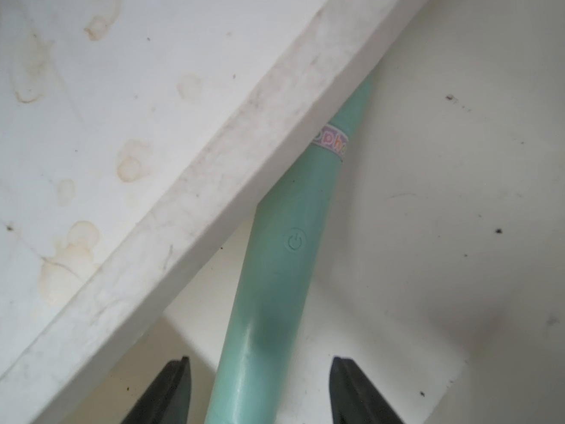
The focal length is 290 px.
Measured from the camera, the farther of the surface at (390, 4) and the surface at (365, 140) is the surface at (365, 140).
Going straight from the surface at (214, 104) to the surface at (140, 417) covers 3.3 inches.
Of the surface at (140, 417) and the surface at (186, 392), the shallower in depth is the surface at (140, 417).
The surface at (186, 392) and the surface at (390, 4) sit about 4.9 inches from each other.
